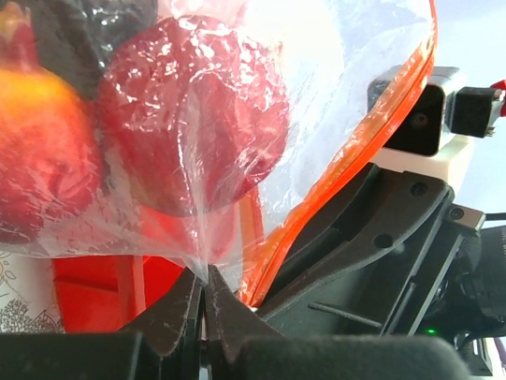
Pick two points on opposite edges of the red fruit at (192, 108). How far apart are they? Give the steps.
Real size ≈ 5.3 cm
Edges: (174, 19), (214, 208)
Size in pixels = √((214 − 174)² + (208 − 19)²) = 193 px
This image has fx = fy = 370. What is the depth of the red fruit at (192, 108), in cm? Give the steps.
Depth = focal length × real size ÷ size in pixels = 370 × 5.3 ÷ 193 = 10.2 cm
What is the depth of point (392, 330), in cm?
18.7
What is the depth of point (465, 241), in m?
0.213
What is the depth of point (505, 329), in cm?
24.4
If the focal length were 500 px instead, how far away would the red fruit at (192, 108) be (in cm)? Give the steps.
Depth = focal length × real size ÷ size in pixels = 500 × 5.3 ÷ 193 = 13.7 cm
